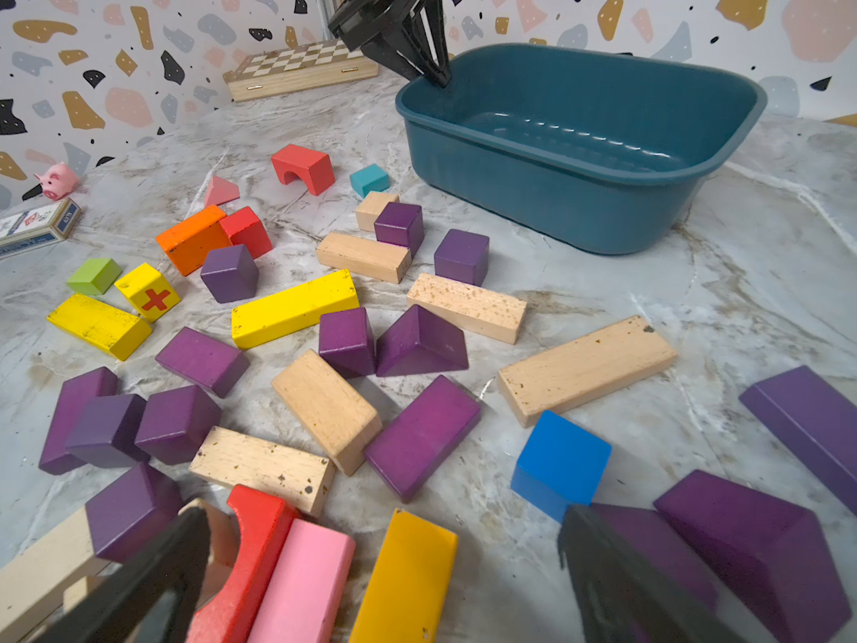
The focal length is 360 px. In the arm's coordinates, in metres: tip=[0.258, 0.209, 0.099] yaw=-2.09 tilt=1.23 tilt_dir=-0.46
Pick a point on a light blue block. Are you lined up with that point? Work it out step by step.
Light blue block: pixel (563, 458)
Where the gripper would land if lowered vertically: (414, 581)
Offset right in the image ≈ 0.066 m
Offset up in the image ≈ 0.037 m
Image right, in the arm's axes = (cos(yaw), sin(yaw)) = (cos(-2.09), sin(-2.09)) = (-0.496, -0.868)
Image up, in the arm's axes = (-sin(yaw), cos(yaw)) = (0.868, -0.496)
Move = offset right × image right + offset up × image up = 0.066 × (-0.496, -0.868) + 0.037 × (0.868, -0.496) = (-0.001, -0.076) m
Target = tip + move = (0.258, 0.209) + (-0.001, -0.076) = (0.257, 0.133) m
Length of the move = √((-0.001)² + (-0.076)²) = 0.076 m
Lined up (within 0.02 m)? 0.076 ≥ 0.02, so no
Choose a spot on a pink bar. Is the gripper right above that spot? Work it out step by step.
Pink bar: pixel (295, 617)
Where the gripper would land if lowered vertically: (414, 581)
Offset right in the image ≈ -0.047 m
Offset up in the image ≈ -0.011 m
Image right, in the arm's axes = (cos(yaw), sin(yaw)) = (cos(-2.09), sin(-2.09)) = (-0.496, -0.868)
Image up, in the arm's axes = (-sin(yaw), cos(yaw)) = (0.868, -0.496)
Move = offset right × image right + offset up × image up = -0.047 × (-0.496, -0.868) + (-0.011) × (0.868, -0.496) = (0.014, 0.046) m
Target = tip + move = (0.258, 0.209) + (0.014, 0.046) = (0.272, 0.255) m
Length of the move = √(0.014² + 0.046²) = 0.048 m
Lined up (within 0.02 m)? 0.048 ≥ 0.02, so no
